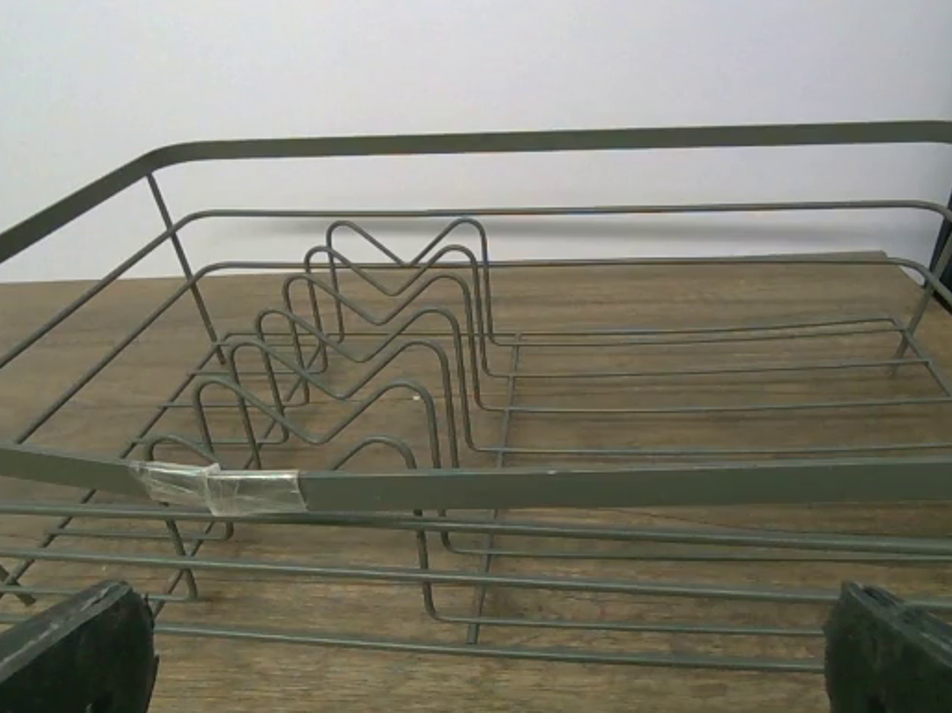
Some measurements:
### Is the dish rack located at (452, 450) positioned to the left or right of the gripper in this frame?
left

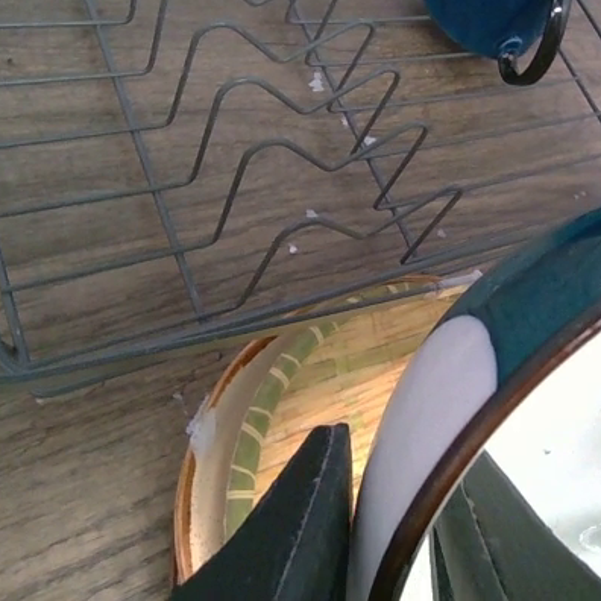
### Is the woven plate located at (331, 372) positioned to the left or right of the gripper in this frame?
left

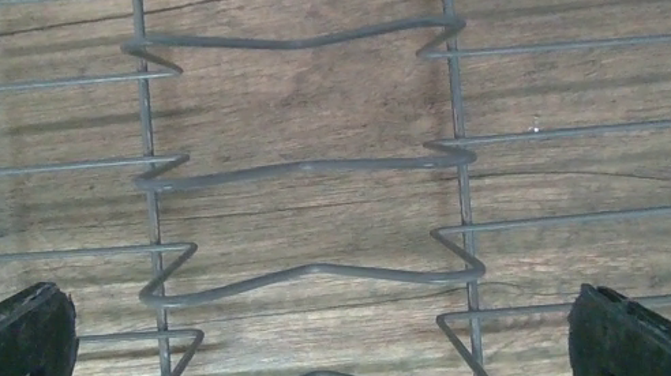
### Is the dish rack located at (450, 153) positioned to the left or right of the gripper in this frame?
right

